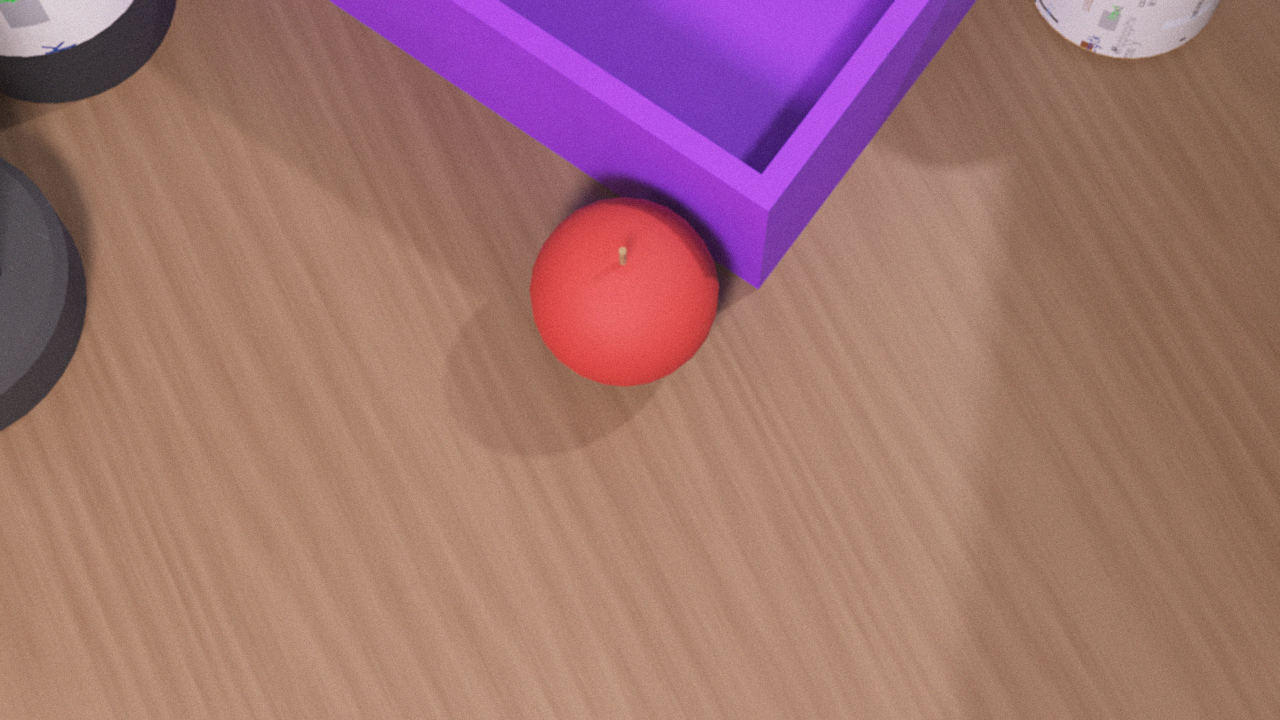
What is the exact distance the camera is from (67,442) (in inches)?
31.08

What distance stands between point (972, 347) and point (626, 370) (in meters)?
0.129

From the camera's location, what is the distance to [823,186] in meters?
0.795

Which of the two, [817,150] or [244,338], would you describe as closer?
[817,150]

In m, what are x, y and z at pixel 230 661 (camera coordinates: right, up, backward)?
(-0.139, -0.102, -0.765)

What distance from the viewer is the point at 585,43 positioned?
83.2 centimetres

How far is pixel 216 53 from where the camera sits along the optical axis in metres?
0.835

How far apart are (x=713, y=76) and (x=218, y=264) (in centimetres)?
19.2

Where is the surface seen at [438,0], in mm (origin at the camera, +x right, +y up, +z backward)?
(-68, 122, -767)

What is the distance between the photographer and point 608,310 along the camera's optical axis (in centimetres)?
74.4

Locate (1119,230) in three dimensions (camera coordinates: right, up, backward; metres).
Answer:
(0.172, 0.047, -0.811)

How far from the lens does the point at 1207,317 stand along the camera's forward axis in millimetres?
801

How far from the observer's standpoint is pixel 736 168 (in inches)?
29.08

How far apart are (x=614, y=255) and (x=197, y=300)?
16.1cm

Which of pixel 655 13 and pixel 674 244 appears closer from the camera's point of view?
pixel 674 244

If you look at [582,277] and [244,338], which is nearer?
[582,277]

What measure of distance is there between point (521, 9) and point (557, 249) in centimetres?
12.4

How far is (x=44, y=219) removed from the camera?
2.552ft

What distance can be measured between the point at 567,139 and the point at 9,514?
23.4cm

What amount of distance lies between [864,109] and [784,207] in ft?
0.162

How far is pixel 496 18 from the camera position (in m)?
0.756
